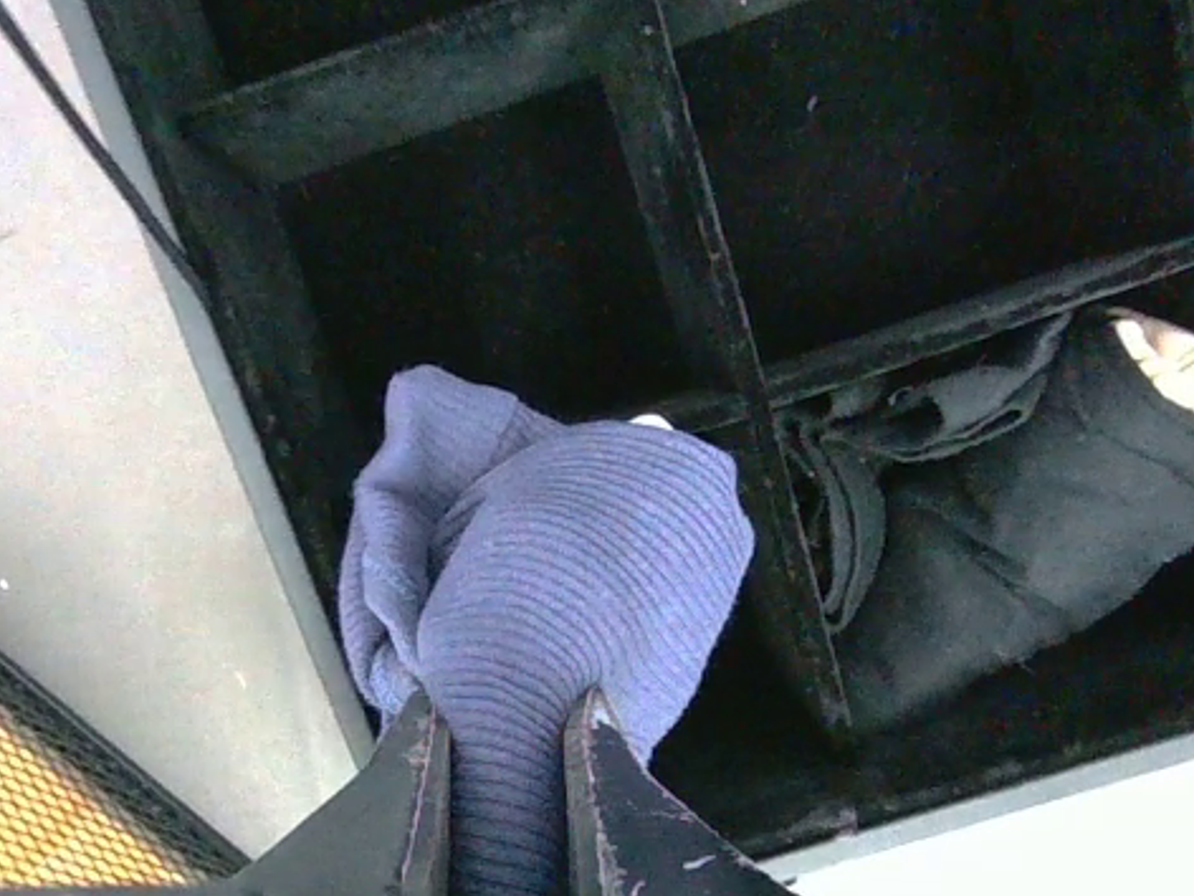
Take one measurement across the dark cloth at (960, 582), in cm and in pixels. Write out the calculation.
True size ≈ 7.7 cm
Edge pixels: (845, 681), (1173, 402)
Size in the image = √((1173 - 845)² + (681 - 402)²) = 431 px
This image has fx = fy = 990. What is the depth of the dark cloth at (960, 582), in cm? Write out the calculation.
Distance = focal length · true size / size in the image = 990 · 7.7 / 431 = 17.7 cm
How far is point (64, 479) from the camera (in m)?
0.249
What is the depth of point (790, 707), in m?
0.215
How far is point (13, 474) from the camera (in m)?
0.249
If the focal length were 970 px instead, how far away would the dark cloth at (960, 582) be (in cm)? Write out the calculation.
Distance = focal length · true size / size in the image = 970 · 7.7 / 431 = 17.3 cm
